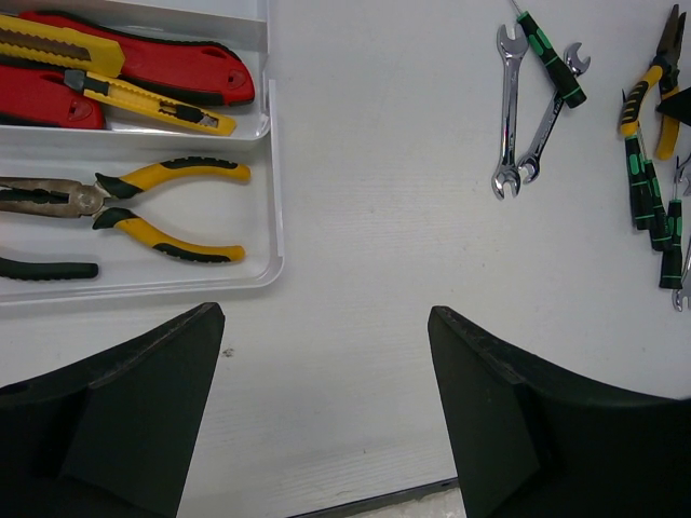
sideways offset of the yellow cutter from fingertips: left 126 millimetres
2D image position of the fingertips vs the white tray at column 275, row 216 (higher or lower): lower
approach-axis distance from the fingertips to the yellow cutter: 164 millimetres
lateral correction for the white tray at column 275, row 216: left 40 millimetres
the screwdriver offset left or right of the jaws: right 194 millimetres
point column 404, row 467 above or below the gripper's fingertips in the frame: below
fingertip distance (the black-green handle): 208 millimetres
